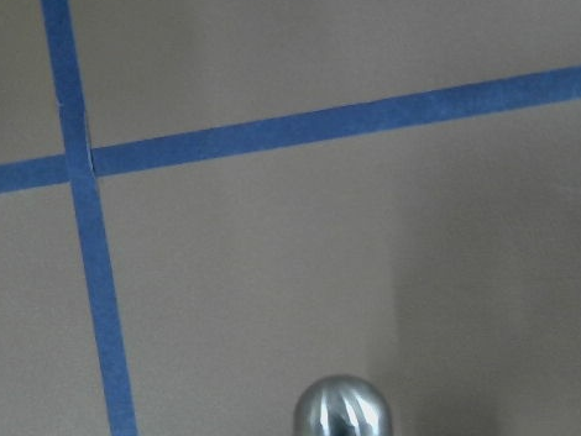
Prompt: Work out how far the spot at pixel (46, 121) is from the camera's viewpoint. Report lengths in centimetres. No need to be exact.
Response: Approx. 20 centimetres.

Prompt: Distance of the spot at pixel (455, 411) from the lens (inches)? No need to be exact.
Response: Approx. 7 inches.

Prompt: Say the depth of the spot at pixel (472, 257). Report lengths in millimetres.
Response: Approx. 177 millimetres.

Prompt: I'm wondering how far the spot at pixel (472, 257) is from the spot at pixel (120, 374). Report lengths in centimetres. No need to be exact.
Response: Approx. 12 centimetres.

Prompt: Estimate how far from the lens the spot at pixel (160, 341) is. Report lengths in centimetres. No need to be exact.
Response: Approx. 19 centimetres.

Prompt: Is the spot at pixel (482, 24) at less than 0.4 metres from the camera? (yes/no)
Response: Yes.

